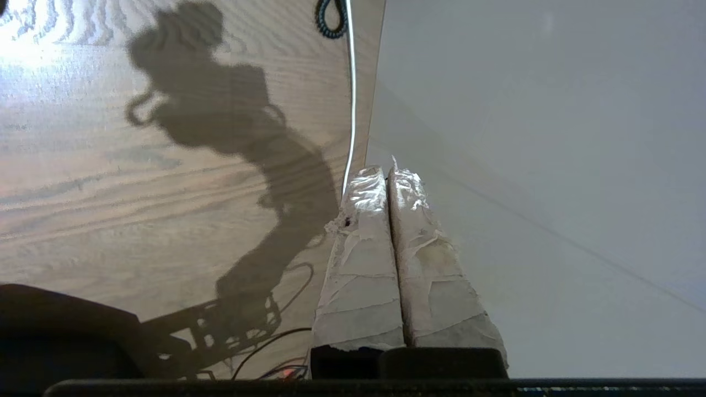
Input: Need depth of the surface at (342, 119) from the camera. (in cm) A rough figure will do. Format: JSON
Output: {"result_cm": 69}
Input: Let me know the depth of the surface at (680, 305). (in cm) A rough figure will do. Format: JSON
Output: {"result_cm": 36}
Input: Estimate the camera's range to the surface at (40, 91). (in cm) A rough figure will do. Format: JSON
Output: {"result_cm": 43}
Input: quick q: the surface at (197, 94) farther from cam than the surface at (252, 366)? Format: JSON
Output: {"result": false}
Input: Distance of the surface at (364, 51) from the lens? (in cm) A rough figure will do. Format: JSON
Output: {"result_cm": 65}
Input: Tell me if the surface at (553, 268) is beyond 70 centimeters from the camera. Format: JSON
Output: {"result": false}
